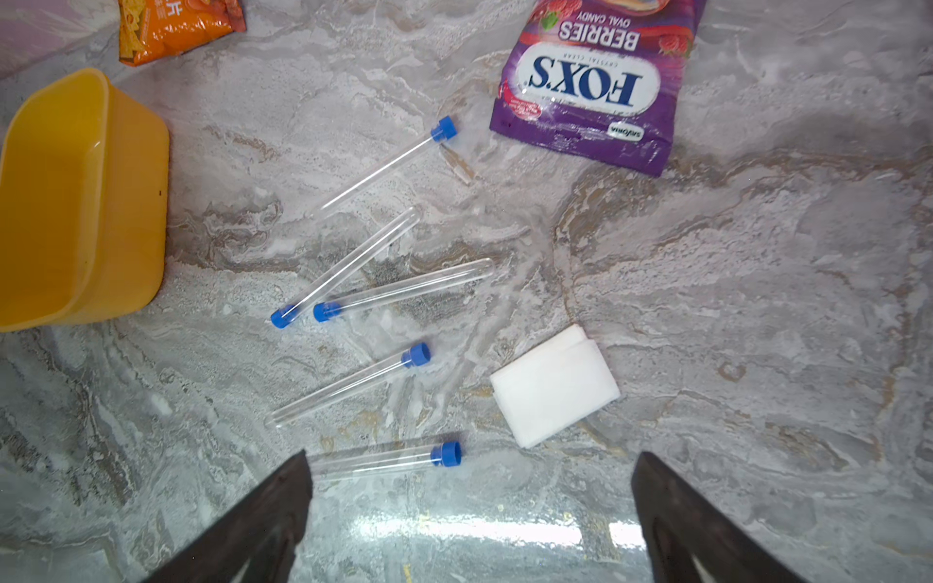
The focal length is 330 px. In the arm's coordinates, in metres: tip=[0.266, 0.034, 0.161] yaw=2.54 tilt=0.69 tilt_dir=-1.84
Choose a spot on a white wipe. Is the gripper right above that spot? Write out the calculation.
White wipe: pixel (555, 383)
Spot straight below the gripper: (520, 402)
Error right in the picture ≈ 0.025 m
Error up in the picture ≈ 0.013 m
Picture right, in the arm's axes = (cos(yaw), sin(yaw)) = (cos(2.54), sin(2.54)) = (-0.824, 0.566)
Picture up, in the arm's axes = (-sin(yaw), cos(yaw)) = (-0.566, -0.824)
Move = error right × picture right + error up × picture up = 0.025 × (-0.824, 0.566) + 0.013 × (-0.566, -0.824) = (-0.028, 0.003) m
Goal = tip + move = (0.266, 0.034) + (-0.028, 0.003) = (0.238, 0.037) m
Distance to move = √((-0.028)² + 0.003²) = 0.028 m
Lined up (within 0.02 m)? 0.028 ≥ 0.02, so no
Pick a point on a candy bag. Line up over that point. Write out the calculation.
Candy bag: pixel (594, 65)
Spot straight below the gripper: (520, 402)
Error right in the picture ≈ 0.058 m
Error up in the picture ≈ 0.217 m
Picture right, in the arm's axes = (cos(yaw), sin(yaw)) = (cos(2.54), sin(2.54)) = (-0.824, 0.566)
Picture up, in the arm's axes = (-sin(yaw), cos(yaw)) = (-0.566, -0.824)
Move = error right × picture right + error up × picture up = 0.058 × (-0.824, 0.566) + 0.217 × (-0.566, -0.824) = (-0.171, -0.146) m
Goal = tip + move = (0.266, 0.034) + (-0.171, -0.146) = (0.095, -0.112) m
Distance to move = √((-0.171)² + (-0.146)²) = 0.225 m
Already lined up (within 0.02 m)? 0.225 ≥ 0.02, so no
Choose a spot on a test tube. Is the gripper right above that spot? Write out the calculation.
Test tube: pixel (348, 265)
Spot straight below the gripper: (520, 402)
Error right in the picture ≈ -0.154 m
Error up in the picture ≈ 0.103 m
Picture right, in the arm's axes = (cos(yaw), sin(yaw)) = (cos(2.54), sin(2.54)) = (-0.824, 0.566)
Picture up, in the arm's axes = (-sin(yaw), cos(yaw)) = (-0.566, -0.824)
Move = error right × picture right + error up × picture up = -0.154 × (-0.824, 0.566) + 0.103 × (-0.566, -0.824) = (0.069, -0.172) m
Goal = tip + move = (0.266, 0.034) + (0.069, -0.172) = (0.335, -0.138) m
Distance to move = √(0.069² + (-0.172)²) = 0.185 m
Lined up (within 0.02 m)? 0.185 ≥ 0.02, so no
